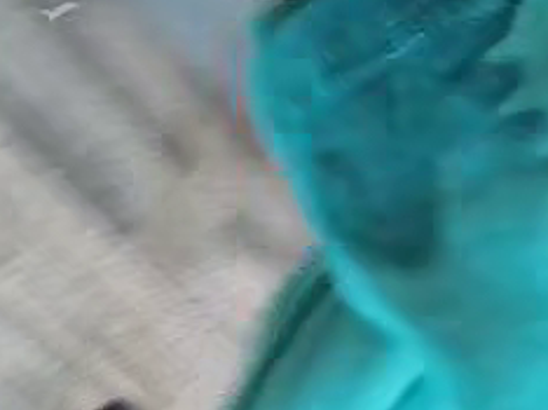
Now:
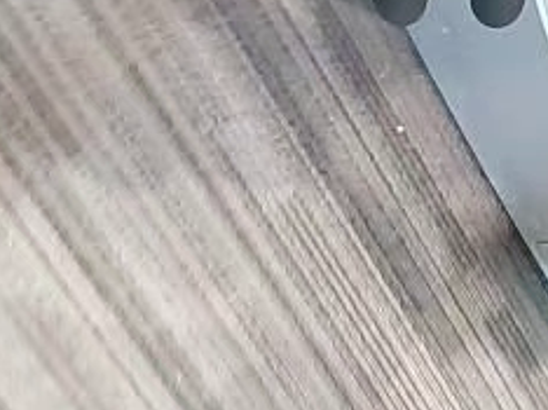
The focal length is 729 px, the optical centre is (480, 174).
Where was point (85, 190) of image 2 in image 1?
out of view
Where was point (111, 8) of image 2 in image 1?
out of view
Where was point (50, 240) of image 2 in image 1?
out of view
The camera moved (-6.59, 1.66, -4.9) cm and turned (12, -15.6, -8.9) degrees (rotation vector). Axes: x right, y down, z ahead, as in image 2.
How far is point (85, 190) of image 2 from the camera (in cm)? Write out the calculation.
Match in image 1: out of view, so can't triangulate
Depth by eye ≈ 50.1 cm
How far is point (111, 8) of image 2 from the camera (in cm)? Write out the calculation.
Match in image 1: out of view, so can't triangulate
Depth by eye ≈ 51.3 cm
